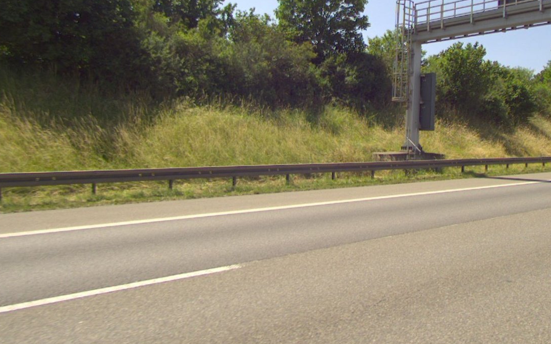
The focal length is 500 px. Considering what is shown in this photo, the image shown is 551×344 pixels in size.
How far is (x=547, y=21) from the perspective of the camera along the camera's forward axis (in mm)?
18856

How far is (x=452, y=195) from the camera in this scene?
13320 mm

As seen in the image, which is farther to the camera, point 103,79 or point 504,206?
point 103,79

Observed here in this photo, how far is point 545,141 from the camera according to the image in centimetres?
3563

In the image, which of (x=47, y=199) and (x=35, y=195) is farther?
(x=35, y=195)

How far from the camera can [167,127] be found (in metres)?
19.4

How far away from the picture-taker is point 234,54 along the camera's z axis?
2383cm

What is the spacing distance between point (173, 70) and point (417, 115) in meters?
11.6

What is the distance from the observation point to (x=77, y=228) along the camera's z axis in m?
8.57

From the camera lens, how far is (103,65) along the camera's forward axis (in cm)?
2070

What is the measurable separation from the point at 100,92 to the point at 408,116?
13.8 meters

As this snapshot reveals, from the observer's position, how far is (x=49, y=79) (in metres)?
19.9

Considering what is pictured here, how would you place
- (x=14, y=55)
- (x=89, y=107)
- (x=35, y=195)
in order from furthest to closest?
(x=14, y=55) → (x=89, y=107) → (x=35, y=195)

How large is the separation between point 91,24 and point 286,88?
9.81 metres

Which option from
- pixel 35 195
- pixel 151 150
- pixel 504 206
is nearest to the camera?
pixel 504 206

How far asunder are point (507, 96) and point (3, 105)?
3238cm

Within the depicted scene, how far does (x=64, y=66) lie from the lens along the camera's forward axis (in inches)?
863

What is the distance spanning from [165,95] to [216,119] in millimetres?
2516

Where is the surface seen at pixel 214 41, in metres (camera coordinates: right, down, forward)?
(-3.07, -6.41, 25.41)

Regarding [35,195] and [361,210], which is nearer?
[361,210]

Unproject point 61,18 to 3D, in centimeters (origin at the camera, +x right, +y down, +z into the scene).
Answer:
(-832, -579, 1984)

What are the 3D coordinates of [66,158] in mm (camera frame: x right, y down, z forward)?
(-6303, -419, 15682)

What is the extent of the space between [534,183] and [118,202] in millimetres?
14044
